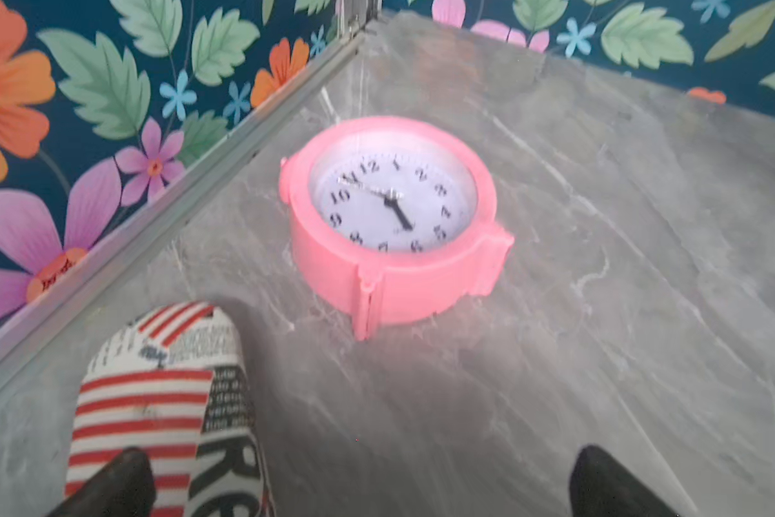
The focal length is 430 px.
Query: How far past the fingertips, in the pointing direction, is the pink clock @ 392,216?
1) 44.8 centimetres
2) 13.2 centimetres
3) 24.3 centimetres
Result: 2
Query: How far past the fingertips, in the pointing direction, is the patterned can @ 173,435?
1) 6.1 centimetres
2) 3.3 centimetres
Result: 2
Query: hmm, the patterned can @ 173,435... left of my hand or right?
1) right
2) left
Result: 2
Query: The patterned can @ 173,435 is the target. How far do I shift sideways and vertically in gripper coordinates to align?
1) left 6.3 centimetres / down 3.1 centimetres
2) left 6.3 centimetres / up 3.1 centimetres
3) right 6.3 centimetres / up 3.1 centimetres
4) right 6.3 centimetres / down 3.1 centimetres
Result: 1
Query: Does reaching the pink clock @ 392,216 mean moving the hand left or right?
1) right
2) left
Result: 1
